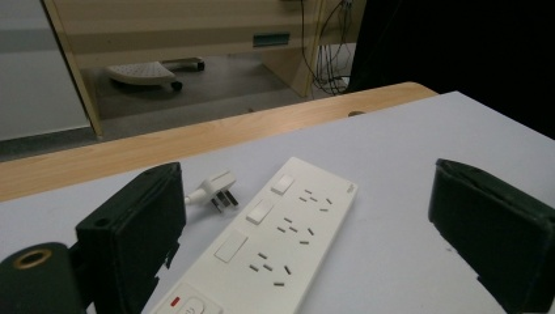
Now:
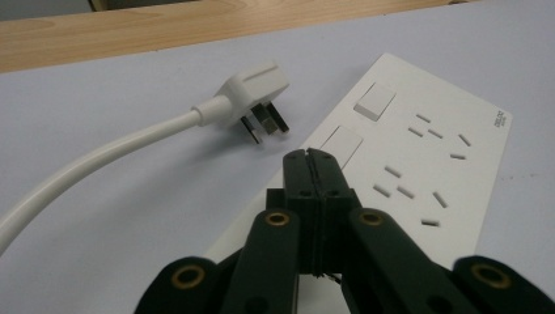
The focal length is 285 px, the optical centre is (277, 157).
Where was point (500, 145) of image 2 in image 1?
[348, 202]
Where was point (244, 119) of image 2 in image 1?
[213, 200]
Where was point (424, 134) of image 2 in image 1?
[307, 199]
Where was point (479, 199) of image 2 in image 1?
[331, 230]
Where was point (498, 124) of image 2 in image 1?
[349, 191]
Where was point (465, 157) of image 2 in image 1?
[327, 210]
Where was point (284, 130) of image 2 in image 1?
[235, 204]
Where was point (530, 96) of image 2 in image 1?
[384, 172]
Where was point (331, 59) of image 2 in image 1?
[266, 160]
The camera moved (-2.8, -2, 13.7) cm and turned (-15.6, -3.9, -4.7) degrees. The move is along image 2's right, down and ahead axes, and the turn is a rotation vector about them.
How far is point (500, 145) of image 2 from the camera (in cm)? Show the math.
Same point in image 1: (348, 202)
Lens distortion: small
With the camera's turn undone = (348, 202) rotated by (15.6, 3.9, 4.7) degrees = (368, 131)
Parallax in x = 368 - 500 = -132 px
Pixels from centre = 368 - 277 = 91 px
Depth = (focal length · move right - pixels from centre · move ahead) / parallax = (285 · (-2.8) - 91 · 13.7) / (-132) = (-798 - 1246.7) / (-132) = -2044.7 / (-132) = 15.5 cm
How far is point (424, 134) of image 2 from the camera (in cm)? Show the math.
Same point in image 1: (307, 199)
Lens distortion: small
With the camera's turn undone = (307, 199) rotated by (15.6, 3.9, 4.7) degrees = (326, 124)
Parallax in x = 326 - 424 = -98 px
Pixels from centre = 326 - 277 = 49 px
Depth = (focal length · move right - pixels from centre · move ahead) / parallax = (285 · (-2.8) - 49 · 13.7) / (-98) = (-798 - 671.3) / (-98) = -1469.3 / (-98) = 15.0 cm
